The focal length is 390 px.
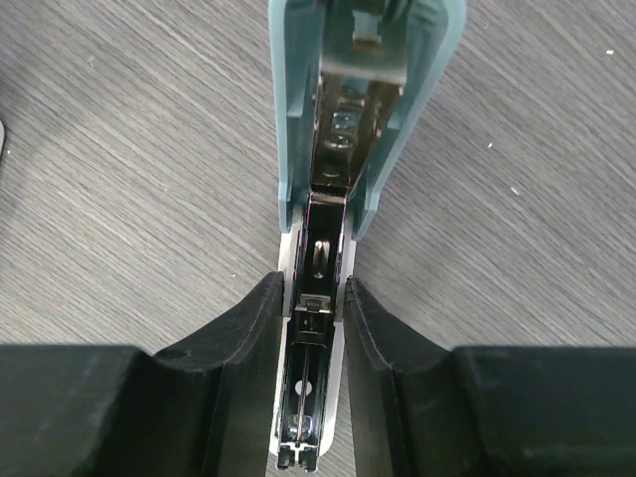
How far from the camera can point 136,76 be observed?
15.6cm

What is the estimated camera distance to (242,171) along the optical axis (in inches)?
6.33

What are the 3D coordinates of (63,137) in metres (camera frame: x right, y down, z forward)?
(-0.106, -0.042, 0.160)

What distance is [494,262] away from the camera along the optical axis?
164 millimetres

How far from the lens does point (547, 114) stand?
15.6 cm

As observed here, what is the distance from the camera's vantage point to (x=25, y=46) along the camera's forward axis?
0.155 m

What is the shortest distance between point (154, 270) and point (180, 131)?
0.197 feet

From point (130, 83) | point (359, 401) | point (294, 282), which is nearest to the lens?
point (359, 401)

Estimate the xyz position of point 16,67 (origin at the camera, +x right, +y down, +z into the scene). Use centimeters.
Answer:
(-12.3, -6.9, 15.6)

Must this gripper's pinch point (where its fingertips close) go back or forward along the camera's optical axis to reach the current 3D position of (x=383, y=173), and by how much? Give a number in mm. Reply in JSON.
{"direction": "back", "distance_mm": 44}

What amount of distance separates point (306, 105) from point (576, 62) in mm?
126

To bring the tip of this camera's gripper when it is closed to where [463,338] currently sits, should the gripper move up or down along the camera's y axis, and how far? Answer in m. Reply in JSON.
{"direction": "down", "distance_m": 0.026}

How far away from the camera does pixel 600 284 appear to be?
165 millimetres

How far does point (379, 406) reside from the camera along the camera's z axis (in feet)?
0.238

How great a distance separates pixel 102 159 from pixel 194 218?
45 millimetres

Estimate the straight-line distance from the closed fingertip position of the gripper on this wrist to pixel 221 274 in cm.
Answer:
4.3

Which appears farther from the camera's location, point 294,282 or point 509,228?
point 509,228

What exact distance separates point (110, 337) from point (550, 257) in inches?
7.64

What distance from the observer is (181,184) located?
16.2 centimetres

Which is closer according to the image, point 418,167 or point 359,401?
point 359,401

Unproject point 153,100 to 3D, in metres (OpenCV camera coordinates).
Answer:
(-0.068, -0.056, 0.157)

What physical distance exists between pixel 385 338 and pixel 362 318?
0.050ft

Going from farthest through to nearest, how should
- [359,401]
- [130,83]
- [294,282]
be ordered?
[130,83], [294,282], [359,401]

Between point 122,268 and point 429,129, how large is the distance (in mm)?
142

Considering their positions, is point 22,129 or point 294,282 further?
point 22,129

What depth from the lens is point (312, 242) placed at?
132mm

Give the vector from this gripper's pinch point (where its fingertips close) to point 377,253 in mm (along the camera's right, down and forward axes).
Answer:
(27, -11, 15)
